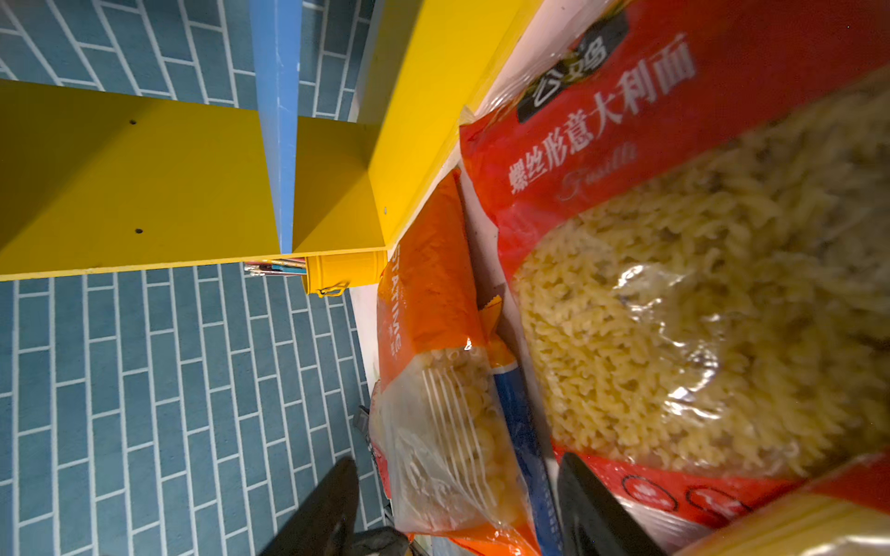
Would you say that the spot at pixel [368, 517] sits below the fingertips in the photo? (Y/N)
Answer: Y
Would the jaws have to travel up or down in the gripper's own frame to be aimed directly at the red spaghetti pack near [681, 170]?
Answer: up
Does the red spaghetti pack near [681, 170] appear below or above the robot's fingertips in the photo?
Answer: above
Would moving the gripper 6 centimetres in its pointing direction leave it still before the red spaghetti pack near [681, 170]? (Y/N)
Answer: N
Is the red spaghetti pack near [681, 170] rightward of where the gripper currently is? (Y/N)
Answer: Y
